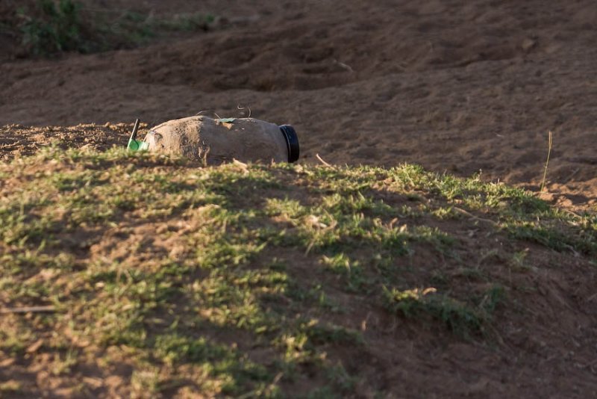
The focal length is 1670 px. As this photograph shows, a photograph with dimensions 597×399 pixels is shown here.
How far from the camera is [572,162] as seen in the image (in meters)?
11.9

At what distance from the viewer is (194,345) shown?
5488mm

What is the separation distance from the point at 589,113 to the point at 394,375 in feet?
27.6

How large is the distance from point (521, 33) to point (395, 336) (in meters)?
12.6

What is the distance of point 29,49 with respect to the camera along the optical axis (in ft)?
62.1

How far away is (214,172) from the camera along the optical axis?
7.93 meters

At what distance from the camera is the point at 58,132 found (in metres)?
12.7

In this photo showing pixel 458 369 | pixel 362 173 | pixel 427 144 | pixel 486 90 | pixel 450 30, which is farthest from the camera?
pixel 450 30

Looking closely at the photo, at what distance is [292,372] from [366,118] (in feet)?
29.4

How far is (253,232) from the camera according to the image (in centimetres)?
683

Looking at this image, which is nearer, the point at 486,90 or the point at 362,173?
the point at 362,173

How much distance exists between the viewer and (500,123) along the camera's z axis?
13789 millimetres

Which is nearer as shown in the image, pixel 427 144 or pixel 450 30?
pixel 427 144

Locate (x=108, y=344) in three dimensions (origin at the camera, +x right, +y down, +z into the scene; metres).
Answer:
(-0.63, 0.48, 5.50)

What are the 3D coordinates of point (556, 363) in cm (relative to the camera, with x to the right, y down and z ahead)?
(102, 65, 660)

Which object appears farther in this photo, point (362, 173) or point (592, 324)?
point (362, 173)

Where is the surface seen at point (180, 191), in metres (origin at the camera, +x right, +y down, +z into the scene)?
(-0.52, -0.03, 7.43)

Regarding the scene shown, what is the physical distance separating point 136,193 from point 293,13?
15279mm

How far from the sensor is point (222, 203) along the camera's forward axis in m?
7.24

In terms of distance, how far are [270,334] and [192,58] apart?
41.8 feet

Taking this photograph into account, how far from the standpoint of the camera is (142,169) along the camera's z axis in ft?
26.5

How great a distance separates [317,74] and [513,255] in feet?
32.3

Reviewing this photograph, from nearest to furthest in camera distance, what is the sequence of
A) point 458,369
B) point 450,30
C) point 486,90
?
point 458,369 → point 486,90 → point 450,30
